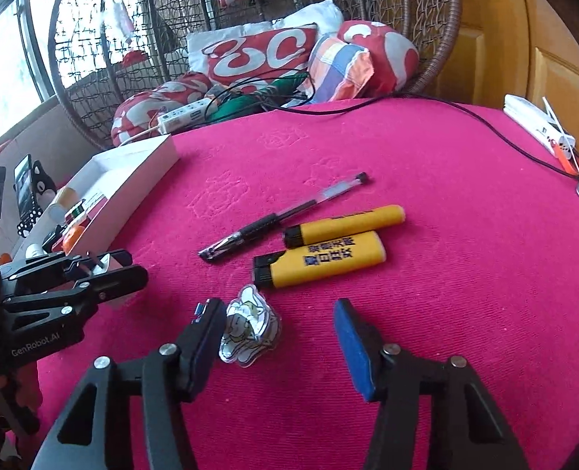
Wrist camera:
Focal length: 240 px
Question: Farther one, pixel (377, 147) or the black pen located at (282, 216)?
Answer: pixel (377, 147)

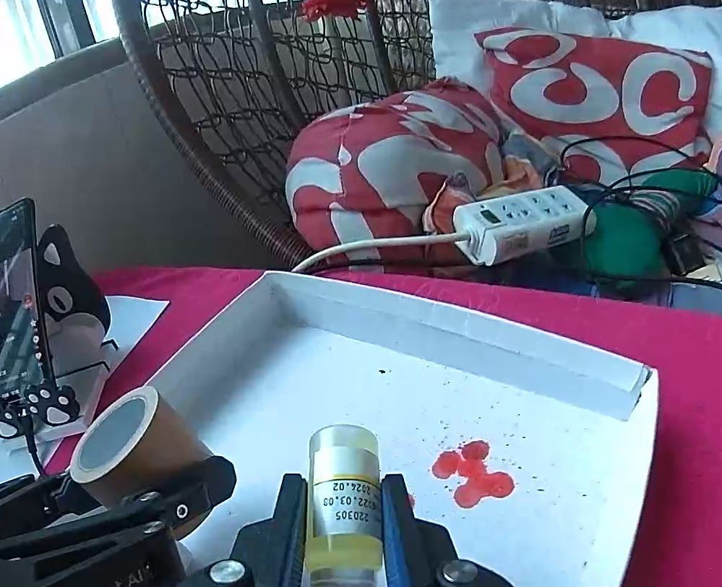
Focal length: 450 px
Question: Farther one, the red stains located at (474, 482) or the wicker hanging chair located at (274, 61)?
Answer: wicker hanging chair

